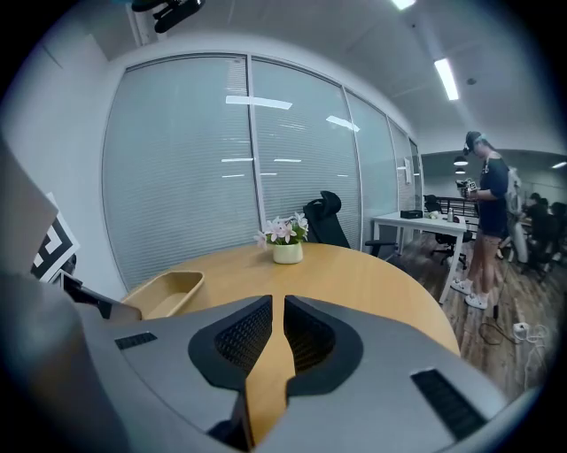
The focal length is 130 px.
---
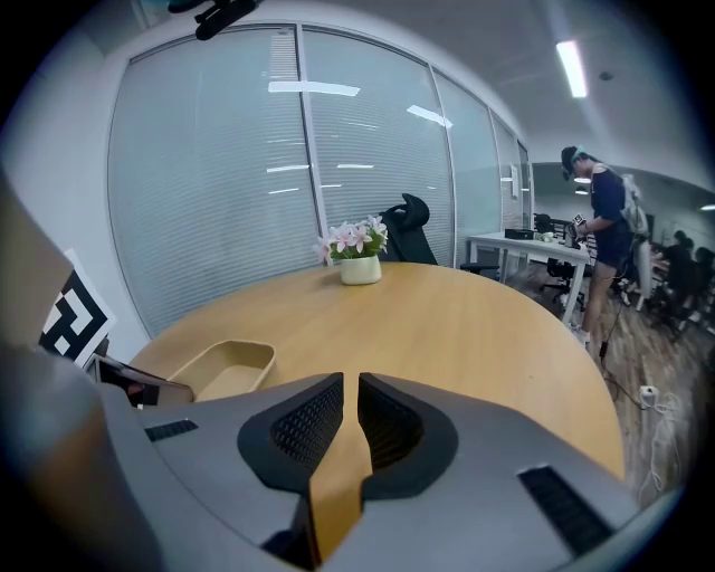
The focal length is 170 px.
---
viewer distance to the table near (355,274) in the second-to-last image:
39.5cm.
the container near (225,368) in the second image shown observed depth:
19.6cm.
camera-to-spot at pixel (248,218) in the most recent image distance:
67.6cm.
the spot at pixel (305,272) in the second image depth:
77.9cm.
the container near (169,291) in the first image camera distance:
18.4cm.
